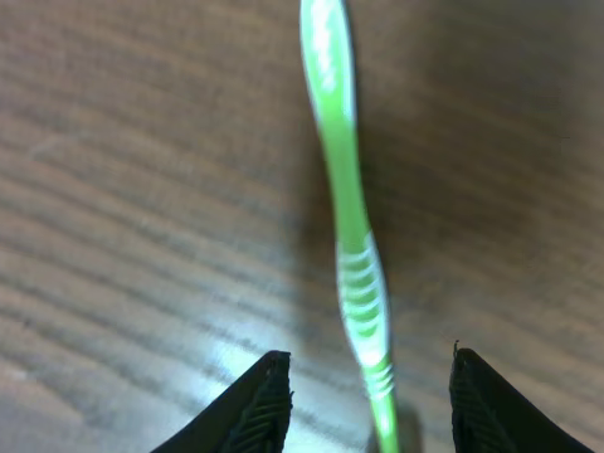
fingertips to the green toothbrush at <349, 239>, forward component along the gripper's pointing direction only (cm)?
I'd say 4.2 cm.
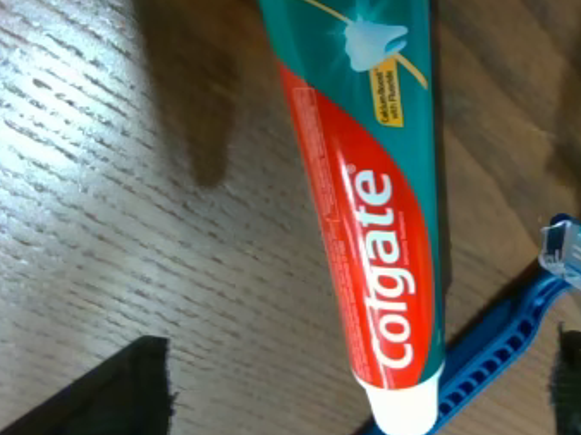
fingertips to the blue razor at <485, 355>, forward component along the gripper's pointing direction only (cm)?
I'd say 3.2 cm.
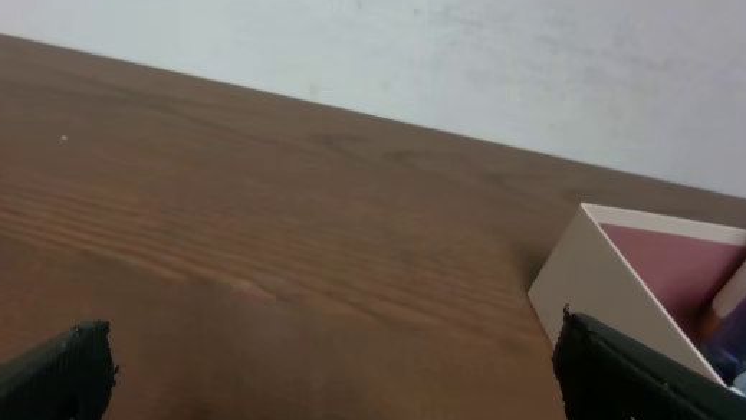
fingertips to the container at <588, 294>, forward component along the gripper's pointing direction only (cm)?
I'd say 16.1 cm.
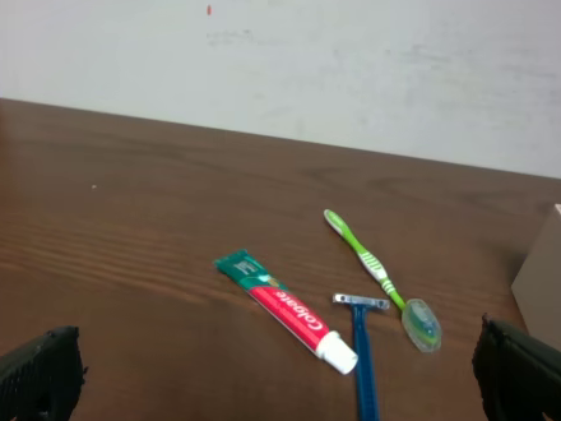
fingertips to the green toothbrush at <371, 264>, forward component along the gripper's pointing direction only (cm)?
I'd say 23.5 cm.
